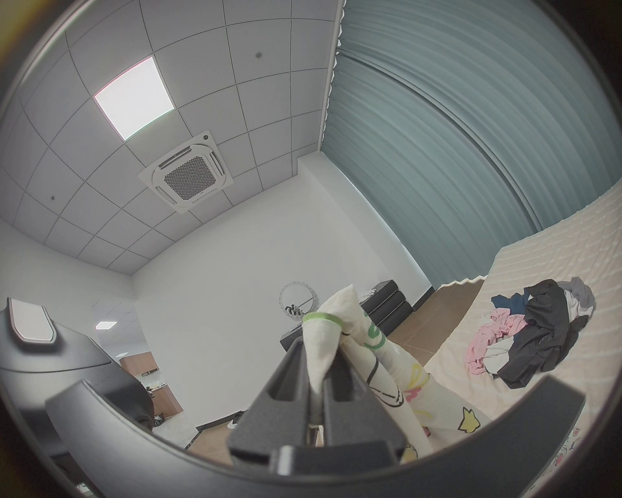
the point at x=213, y=183 camera range - 2.00 m
which nearer the point at x=435, y=156 or the point at x=263, y=240 - The point at x=435, y=156
3D distance between the point at x=274, y=240 and the point at x=201, y=217 - 1.28 m
distant one of the point at x=263, y=158, the point at x=175, y=181 - The point at x=263, y=158
the point at x=274, y=240 depth from viewpoint - 2.55 m
d(the point at x=435, y=156, the point at x=263, y=158) - 2.15 m
distance from camera to the point at x=201, y=217 - 2.39 m
